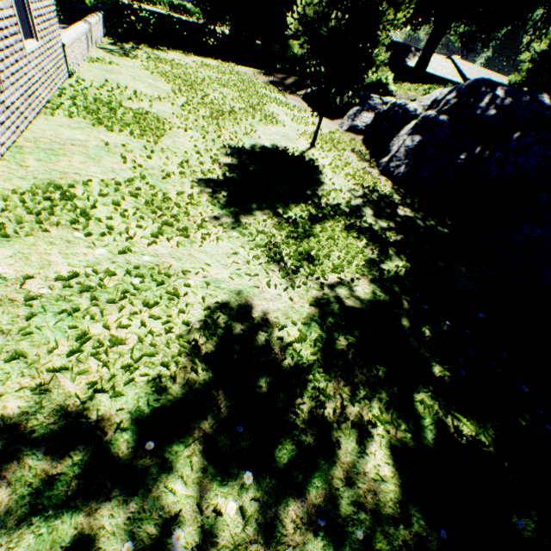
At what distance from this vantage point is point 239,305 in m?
3.50

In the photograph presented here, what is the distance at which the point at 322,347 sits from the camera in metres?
3.31

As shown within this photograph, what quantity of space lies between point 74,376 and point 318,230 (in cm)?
433

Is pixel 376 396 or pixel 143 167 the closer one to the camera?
pixel 376 396

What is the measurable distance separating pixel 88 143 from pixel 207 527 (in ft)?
20.7

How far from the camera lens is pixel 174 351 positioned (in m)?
2.71

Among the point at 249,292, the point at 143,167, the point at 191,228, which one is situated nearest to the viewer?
the point at 249,292

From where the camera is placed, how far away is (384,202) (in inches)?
282

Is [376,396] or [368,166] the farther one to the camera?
[368,166]

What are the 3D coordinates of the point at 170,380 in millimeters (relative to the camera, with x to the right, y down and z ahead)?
(-953, 953, 2510)

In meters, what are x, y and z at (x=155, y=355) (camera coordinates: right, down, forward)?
(-1.11, 0.74, 2.55)

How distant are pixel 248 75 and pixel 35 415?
18832mm

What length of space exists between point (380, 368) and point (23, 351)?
3488 mm

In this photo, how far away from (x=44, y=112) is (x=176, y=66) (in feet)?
31.5

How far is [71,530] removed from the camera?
1647 mm

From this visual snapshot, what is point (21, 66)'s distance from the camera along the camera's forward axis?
16.8 feet

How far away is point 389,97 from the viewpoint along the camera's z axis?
39.7ft

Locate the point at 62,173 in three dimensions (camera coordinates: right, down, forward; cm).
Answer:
(-335, -160, 433)

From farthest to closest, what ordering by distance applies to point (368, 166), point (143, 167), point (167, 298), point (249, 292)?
point (368, 166) > point (143, 167) > point (249, 292) > point (167, 298)

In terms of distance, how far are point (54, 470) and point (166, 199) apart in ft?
12.2

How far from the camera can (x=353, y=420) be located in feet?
9.04

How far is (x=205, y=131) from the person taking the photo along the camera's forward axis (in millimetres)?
7594

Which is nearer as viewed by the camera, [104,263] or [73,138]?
[104,263]
